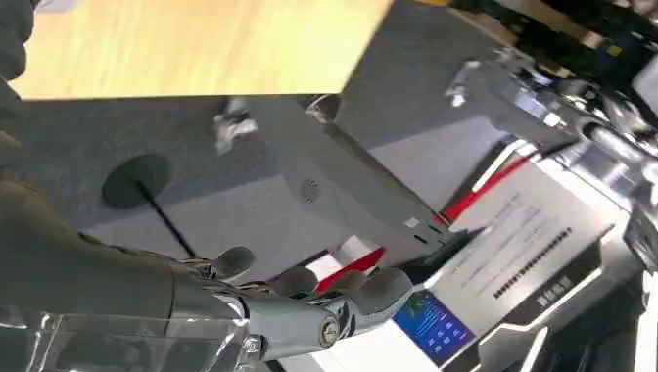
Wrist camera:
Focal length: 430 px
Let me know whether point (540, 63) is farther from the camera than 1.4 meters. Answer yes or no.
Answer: yes
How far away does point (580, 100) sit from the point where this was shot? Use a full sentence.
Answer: The depth of point (580, 100) is 1.96 meters.
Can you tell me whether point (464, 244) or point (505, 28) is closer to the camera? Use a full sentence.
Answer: The nearer to the camera, of point (464, 244) and point (505, 28), is point (464, 244).
